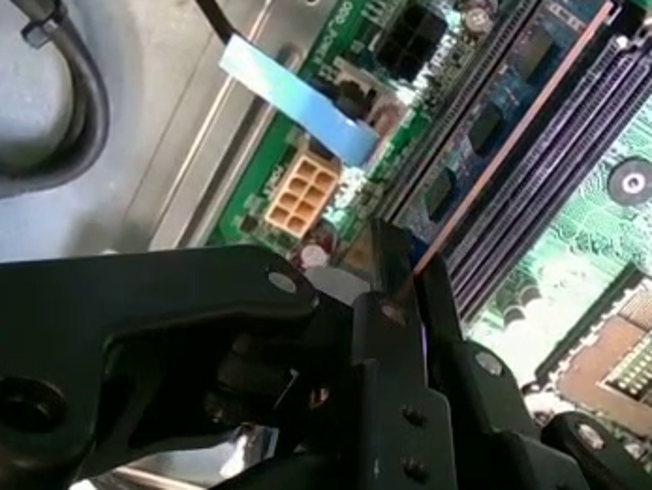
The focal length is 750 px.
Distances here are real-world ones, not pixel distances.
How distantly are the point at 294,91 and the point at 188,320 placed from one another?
2.86 inches

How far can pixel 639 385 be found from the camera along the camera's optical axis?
201 mm

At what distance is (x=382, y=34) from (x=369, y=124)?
0.019 m

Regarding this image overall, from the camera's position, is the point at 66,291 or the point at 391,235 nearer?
the point at 66,291

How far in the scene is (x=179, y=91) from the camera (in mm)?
188

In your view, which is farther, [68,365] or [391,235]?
[391,235]

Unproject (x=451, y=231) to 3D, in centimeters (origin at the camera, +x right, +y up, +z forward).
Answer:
(3.0, 0.3, 17.7)

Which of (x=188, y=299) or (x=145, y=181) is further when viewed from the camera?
(x=145, y=181)

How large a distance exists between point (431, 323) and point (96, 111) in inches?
4.02

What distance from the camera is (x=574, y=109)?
0.163 meters

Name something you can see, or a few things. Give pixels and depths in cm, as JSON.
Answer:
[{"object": "ram", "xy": [517, 89], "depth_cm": 16.2}]

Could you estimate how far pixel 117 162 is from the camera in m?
0.197

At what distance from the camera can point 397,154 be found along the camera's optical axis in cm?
17.5

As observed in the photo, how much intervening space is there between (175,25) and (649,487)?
14.3cm

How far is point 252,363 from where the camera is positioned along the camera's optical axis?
10.8 cm

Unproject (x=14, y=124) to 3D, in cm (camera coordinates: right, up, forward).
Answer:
(-7.9, 3.0, 19.4)

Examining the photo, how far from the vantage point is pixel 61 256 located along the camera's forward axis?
0.691 ft

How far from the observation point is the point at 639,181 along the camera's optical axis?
0.574 feet
